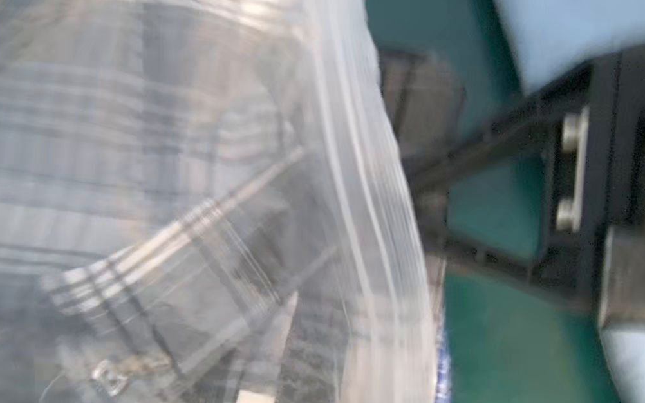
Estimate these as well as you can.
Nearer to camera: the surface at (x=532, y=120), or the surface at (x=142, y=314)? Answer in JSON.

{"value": "surface at (x=532, y=120)"}

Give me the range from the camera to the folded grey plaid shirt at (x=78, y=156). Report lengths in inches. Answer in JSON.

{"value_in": 7.6}

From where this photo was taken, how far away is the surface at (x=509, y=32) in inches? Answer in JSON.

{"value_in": 10.3}

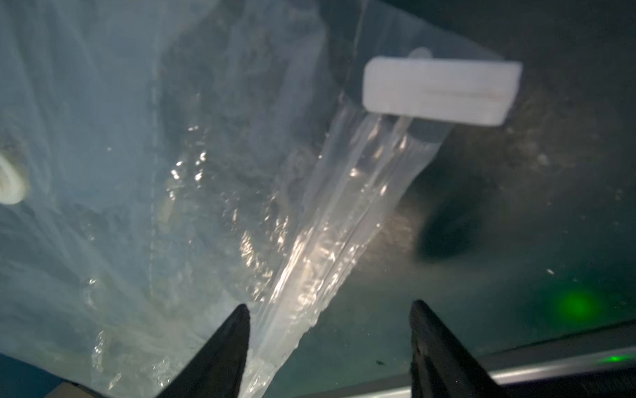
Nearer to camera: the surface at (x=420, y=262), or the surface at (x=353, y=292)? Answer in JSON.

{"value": "surface at (x=420, y=262)"}

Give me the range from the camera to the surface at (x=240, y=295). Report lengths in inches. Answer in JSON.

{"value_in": 6.1}

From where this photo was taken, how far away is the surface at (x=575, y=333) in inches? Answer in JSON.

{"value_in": 4.1}

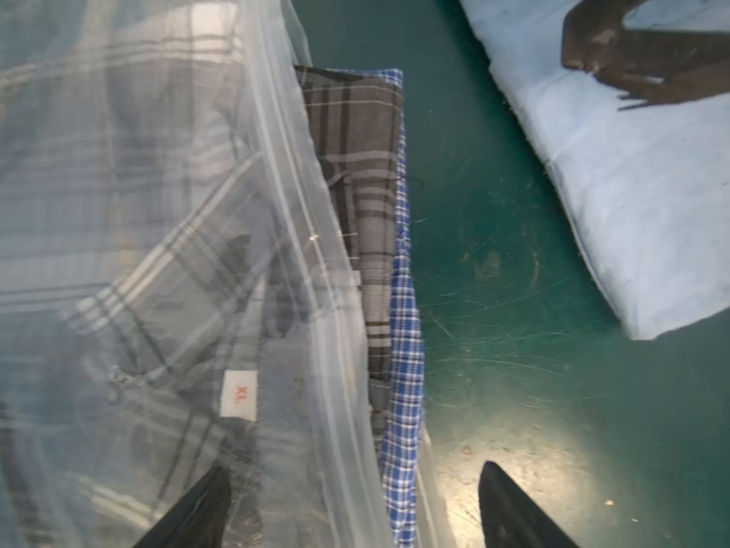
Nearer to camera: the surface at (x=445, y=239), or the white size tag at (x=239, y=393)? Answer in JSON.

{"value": "white size tag at (x=239, y=393)"}

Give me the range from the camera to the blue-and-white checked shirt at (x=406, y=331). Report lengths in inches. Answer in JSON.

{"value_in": 5.9}

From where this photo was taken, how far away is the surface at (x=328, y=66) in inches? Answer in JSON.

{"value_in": 7.2}

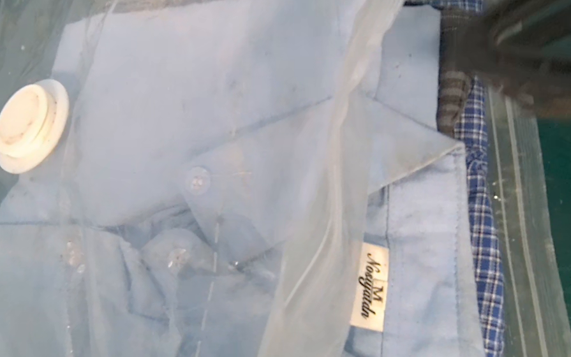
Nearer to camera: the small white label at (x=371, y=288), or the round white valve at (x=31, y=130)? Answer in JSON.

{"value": "small white label"}

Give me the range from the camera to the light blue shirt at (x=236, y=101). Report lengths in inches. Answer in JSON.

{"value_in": 7.9}

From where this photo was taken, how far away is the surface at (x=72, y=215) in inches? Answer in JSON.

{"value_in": 8.0}

